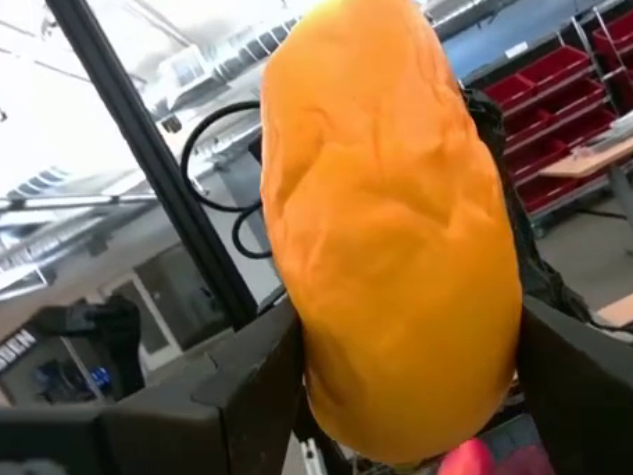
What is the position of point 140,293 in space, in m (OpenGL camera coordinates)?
(-1.875, -0.607, -5.038)

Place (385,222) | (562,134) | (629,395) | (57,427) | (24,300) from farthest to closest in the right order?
(24,300) > (562,134) > (385,222) > (629,395) > (57,427)

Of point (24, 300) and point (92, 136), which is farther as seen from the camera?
point (24, 300)

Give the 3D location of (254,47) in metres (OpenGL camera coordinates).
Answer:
(-0.516, 1.616, -3.877)

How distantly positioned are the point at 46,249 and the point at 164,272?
1193mm

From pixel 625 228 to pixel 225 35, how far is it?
3.474 metres

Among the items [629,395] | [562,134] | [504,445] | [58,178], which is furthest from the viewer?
[58,178]

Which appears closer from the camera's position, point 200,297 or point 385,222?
point 385,222

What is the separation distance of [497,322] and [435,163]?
3.4cm

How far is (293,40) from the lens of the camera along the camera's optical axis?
9.7 cm

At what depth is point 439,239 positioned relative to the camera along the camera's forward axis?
3.29 inches

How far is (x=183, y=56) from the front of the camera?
3.885 metres

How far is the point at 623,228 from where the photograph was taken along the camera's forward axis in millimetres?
2950

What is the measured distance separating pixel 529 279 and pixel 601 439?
0.526m

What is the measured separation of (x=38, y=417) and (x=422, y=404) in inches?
2.70

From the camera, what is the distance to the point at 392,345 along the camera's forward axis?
0.085 metres

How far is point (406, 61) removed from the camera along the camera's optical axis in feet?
0.289

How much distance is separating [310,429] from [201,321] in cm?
467.8

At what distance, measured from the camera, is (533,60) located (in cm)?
359.5

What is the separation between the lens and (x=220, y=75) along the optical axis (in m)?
3.993

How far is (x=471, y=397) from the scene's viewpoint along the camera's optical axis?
87 mm

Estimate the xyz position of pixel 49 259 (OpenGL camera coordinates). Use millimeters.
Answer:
(-2773, -225, -4959)
